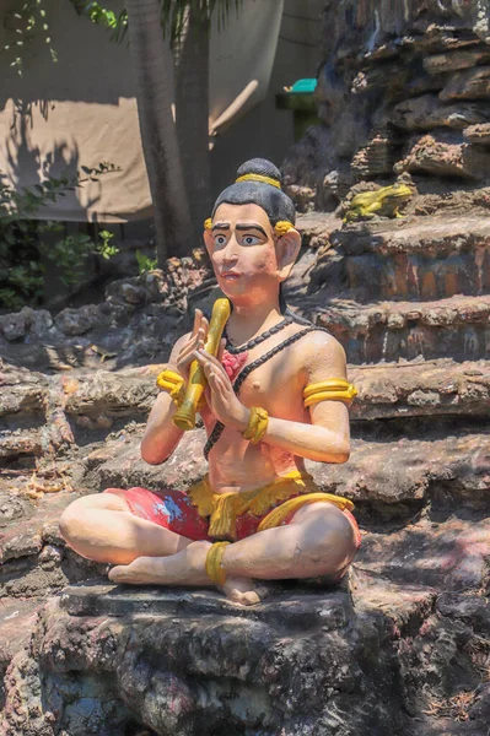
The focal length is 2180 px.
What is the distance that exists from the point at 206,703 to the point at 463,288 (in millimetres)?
5730

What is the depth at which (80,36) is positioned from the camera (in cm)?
1759

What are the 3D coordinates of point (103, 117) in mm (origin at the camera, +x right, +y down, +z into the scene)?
(-1145, -2036, 17672)

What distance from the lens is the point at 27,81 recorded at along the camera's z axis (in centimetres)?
1730

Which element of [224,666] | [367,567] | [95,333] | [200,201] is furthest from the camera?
[200,201]

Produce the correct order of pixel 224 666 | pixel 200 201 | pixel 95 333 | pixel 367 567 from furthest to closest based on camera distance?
pixel 200 201 > pixel 95 333 > pixel 367 567 > pixel 224 666

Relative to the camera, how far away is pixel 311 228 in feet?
52.0

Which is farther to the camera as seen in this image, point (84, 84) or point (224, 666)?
point (84, 84)

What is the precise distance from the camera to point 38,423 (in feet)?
39.5

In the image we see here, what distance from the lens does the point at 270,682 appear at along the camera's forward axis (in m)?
6.57

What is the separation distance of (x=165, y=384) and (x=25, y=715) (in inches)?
49.2

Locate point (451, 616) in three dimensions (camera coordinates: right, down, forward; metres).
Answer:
(0.76, 0.92, 8.05)

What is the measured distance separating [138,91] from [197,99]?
1888mm

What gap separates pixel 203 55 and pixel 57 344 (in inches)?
152

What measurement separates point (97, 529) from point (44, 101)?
33.7ft

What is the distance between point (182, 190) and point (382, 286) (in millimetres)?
3593

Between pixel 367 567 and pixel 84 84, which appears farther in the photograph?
pixel 84 84

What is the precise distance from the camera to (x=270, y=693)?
6.59 meters

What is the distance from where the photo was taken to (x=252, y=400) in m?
7.66

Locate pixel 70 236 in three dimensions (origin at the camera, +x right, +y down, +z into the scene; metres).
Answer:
(-1.43, -1.08, 17.87)

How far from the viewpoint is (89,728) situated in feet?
23.8

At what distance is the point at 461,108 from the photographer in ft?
48.3
